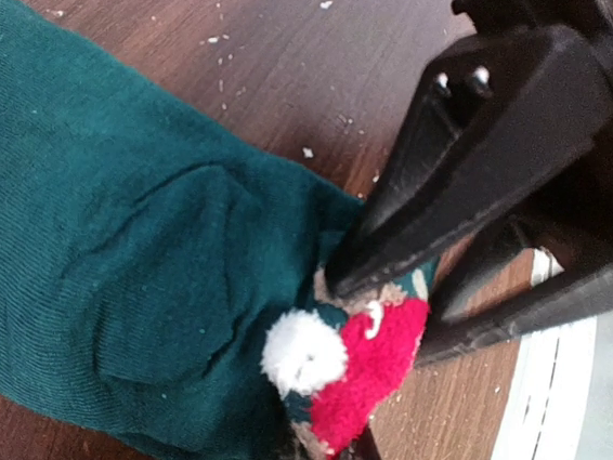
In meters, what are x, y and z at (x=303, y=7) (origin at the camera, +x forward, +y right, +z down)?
(0.129, -0.002, -0.090)

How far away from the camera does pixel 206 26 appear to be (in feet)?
0.345

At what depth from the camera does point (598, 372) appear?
0.787 feet

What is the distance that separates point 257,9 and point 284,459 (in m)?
0.140

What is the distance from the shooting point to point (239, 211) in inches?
3.67

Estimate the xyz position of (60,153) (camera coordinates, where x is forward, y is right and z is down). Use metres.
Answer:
(0.072, -0.058, -0.018)

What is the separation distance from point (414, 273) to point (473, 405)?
0.098 m

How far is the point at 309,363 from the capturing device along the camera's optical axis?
0.076 m

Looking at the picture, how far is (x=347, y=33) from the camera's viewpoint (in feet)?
0.455

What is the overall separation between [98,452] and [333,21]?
17.0 cm

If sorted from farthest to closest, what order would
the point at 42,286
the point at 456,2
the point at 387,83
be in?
the point at 387,83, the point at 456,2, the point at 42,286

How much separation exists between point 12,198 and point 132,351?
0.044m

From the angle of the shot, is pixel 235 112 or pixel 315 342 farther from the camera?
pixel 235 112

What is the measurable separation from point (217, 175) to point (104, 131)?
1.25 inches

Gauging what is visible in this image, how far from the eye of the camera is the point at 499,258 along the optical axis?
0.364ft

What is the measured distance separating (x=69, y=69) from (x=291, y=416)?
0.329ft

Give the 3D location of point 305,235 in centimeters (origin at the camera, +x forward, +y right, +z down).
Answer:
(10.2, 0.0, 0.2)

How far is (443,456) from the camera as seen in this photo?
0.126 m

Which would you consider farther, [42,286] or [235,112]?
[235,112]

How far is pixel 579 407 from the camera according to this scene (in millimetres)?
208

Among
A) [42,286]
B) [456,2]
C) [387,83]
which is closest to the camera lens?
[42,286]

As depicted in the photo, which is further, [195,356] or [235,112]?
[235,112]

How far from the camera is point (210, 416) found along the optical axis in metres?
0.079
